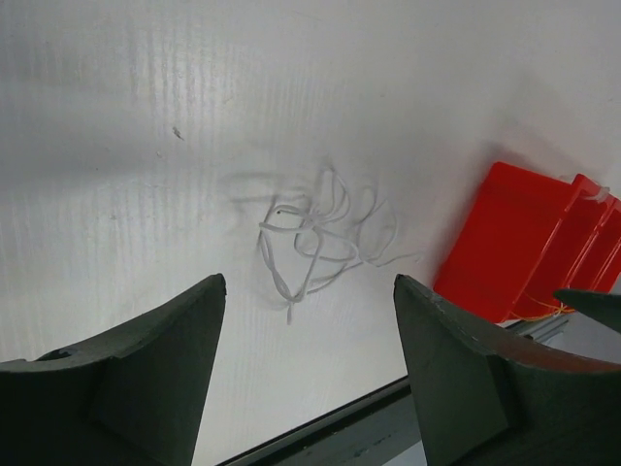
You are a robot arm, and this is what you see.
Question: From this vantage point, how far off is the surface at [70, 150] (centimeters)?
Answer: 15.9 cm

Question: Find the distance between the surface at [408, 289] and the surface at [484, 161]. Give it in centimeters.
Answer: 27.0 cm

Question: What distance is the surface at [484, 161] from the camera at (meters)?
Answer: 0.352 m

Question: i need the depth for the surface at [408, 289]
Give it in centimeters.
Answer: 13.1 cm

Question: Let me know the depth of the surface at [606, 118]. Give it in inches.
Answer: 18.7 in

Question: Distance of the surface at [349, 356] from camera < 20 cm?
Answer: no

